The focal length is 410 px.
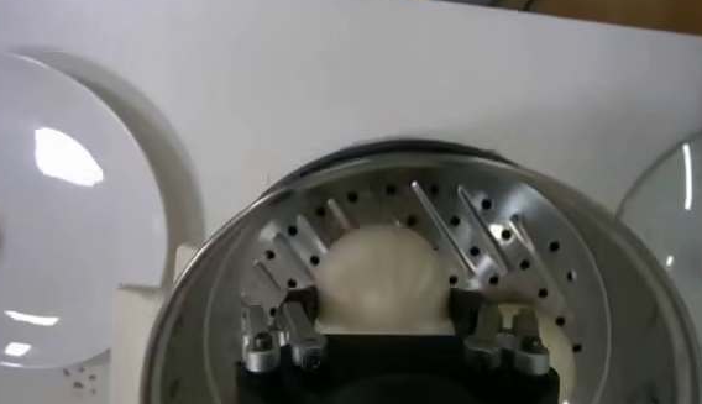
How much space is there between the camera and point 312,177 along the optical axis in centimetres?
20.2

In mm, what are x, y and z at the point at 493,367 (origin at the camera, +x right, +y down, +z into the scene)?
(53, 61, 147)

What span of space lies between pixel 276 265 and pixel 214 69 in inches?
8.64

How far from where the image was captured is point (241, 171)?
0.411 metres

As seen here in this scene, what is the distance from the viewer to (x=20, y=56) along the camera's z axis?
1.249 feet

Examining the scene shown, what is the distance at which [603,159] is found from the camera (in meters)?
0.394

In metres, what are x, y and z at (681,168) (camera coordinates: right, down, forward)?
(0.329, -0.033, 0.388)

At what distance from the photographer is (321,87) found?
0.391m

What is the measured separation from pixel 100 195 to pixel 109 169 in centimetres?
3.0

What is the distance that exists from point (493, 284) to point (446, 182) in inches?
3.13

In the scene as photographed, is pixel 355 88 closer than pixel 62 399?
Yes

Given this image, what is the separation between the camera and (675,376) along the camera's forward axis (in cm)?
21.4

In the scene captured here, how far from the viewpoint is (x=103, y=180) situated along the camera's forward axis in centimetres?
41.6

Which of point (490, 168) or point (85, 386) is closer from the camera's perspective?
point (490, 168)

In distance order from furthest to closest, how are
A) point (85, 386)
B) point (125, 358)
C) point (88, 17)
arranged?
point (85, 386), point (88, 17), point (125, 358)

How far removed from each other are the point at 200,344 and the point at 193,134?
0.221 m

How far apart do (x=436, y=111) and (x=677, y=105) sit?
0.236 meters

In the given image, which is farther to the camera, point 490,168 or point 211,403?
point 211,403

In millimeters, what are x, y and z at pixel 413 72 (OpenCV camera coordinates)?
(60, -124, 386)

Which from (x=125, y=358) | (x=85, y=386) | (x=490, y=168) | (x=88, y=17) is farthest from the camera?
(x=85, y=386)

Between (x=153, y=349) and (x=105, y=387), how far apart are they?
34.6cm

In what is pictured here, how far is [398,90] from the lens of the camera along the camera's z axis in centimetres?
39.0

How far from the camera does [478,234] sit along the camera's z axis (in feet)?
0.870
